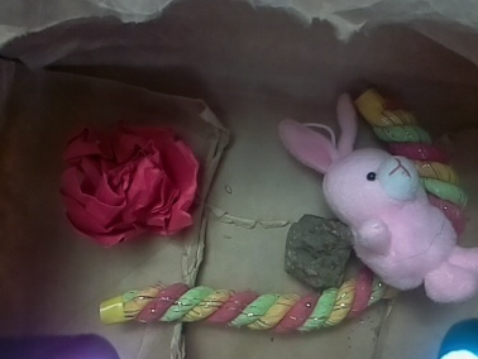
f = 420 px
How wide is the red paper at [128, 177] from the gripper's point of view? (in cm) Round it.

6 cm

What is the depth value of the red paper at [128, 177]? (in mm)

172 mm

